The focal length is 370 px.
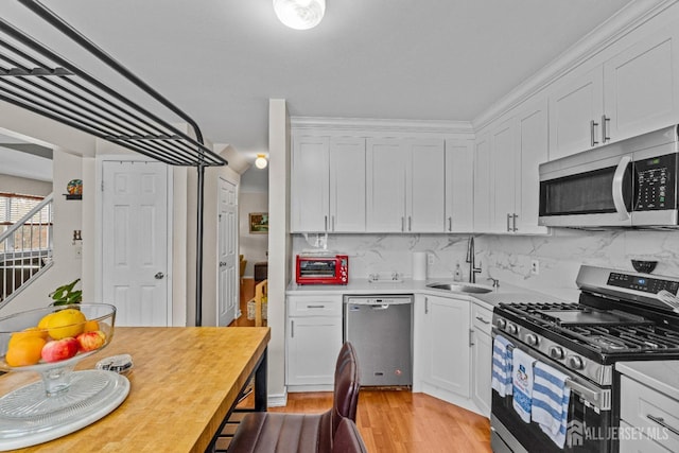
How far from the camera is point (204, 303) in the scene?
15.2 feet

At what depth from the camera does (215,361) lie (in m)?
1.42

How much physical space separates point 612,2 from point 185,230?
12.5ft

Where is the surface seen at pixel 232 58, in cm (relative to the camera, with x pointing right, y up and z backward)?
(-67, 105, -230)

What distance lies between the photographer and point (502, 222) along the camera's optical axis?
9.73 feet

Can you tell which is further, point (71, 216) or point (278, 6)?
point (71, 216)

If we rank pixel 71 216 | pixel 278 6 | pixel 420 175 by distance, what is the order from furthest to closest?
pixel 71 216 > pixel 420 175 > pixel 278 6

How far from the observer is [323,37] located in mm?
2027

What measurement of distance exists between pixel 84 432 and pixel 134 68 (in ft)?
7.50

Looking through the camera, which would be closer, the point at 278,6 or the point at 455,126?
the point at 278,6

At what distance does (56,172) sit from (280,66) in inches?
150

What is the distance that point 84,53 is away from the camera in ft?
7.32

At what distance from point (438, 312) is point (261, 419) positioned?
1.84m

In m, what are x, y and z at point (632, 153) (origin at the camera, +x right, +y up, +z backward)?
(1.32, 0.33, -1.66)

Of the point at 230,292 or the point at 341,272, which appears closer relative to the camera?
the point at 341,272

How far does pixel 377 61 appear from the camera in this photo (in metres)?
2.32

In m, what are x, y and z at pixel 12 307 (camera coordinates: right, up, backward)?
(-3.93, -0.97, -4.43)

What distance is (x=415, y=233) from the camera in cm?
369

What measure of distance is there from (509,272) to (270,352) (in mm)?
2180

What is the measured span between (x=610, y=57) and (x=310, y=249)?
2.71 meters

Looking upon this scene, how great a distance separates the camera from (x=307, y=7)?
1.62 metres

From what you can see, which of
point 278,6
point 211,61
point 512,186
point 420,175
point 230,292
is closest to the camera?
point 278,6

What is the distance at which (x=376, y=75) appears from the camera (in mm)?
2531
